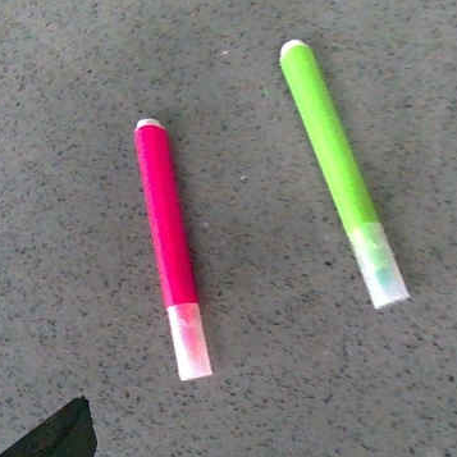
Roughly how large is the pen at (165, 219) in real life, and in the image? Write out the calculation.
True size ≈ 12.9 cm
Endpoints: (147, 120), (195, 378)
Apparent size = √((195 − 147)² + (378 − 120)²) = 262 px
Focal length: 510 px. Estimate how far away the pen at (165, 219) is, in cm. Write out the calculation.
Distance = focal length × true size ÷ apparent size = 510 × 12.9 ÷ 262 = 25.1 cm
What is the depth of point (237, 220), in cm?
24.6
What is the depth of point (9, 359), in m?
0.277
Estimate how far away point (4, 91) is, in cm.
29.7
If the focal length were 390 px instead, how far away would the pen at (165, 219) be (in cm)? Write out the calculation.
Distance = focal length × true size ÷ apparent size = 390 × 12.9 ÷ 262 = 19.2 cm
